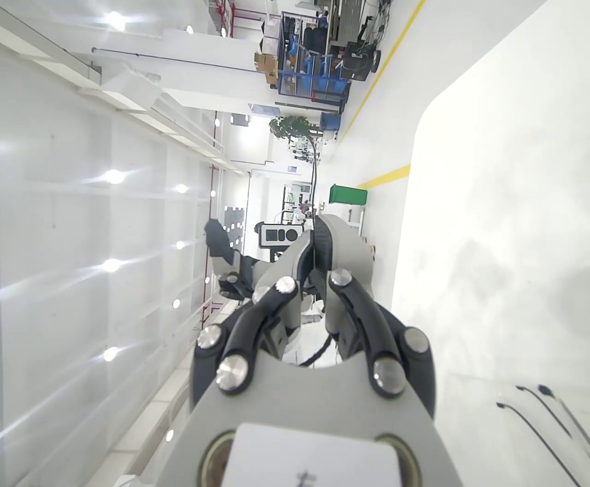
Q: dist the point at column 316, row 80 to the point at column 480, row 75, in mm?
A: 4799 millimeters
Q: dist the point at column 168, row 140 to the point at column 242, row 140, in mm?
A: 2245 millimeters
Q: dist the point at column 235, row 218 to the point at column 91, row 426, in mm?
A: 5366 millimeters
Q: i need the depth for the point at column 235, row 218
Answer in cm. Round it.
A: 718 centimeters
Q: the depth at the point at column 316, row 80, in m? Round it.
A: 4.17 meters
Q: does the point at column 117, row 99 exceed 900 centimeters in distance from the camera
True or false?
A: false
